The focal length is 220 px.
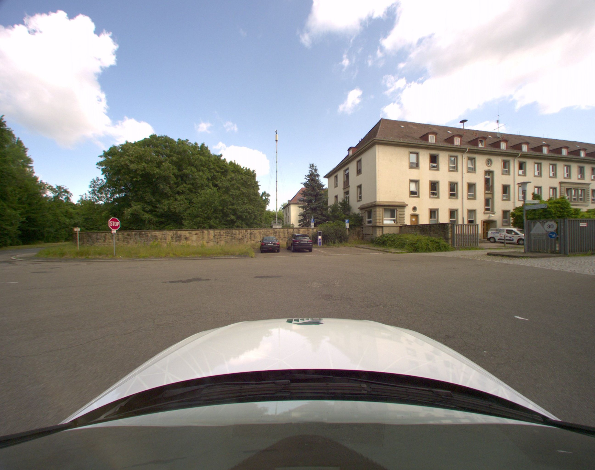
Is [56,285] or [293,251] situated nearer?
[56,285]

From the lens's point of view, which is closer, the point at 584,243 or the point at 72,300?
the point at 72,300

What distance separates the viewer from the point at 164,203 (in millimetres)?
35241

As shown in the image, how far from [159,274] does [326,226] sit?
19838mm

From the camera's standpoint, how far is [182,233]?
24.3 m

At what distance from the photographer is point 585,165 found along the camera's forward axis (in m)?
34.0

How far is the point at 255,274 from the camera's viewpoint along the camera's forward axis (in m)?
8.13

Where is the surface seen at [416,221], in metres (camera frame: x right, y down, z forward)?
(14.23, -1.49, 27.61)

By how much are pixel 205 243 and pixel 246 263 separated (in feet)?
39.3

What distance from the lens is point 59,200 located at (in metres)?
69.3

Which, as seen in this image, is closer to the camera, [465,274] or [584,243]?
[465,274]

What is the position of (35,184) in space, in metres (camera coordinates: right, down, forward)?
(-64.19, -11.67, 53.71)

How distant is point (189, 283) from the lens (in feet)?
21.7

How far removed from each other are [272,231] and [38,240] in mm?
69699

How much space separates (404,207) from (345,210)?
773 centimetres

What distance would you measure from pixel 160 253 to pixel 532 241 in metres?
25.7

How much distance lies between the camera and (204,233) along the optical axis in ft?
81.6

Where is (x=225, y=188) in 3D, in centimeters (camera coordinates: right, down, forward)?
(-1203, -710, 3523)

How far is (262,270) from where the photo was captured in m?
8.81

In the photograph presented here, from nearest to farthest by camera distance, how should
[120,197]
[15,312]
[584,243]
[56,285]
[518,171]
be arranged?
1. [15,312]
2. [56,285]
3. [584,243]
4. [518,171]
5. [120,197]

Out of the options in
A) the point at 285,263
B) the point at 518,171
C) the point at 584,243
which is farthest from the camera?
the point at 518,171

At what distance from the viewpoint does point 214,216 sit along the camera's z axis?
3436 centimetres

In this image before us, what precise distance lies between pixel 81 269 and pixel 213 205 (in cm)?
2335
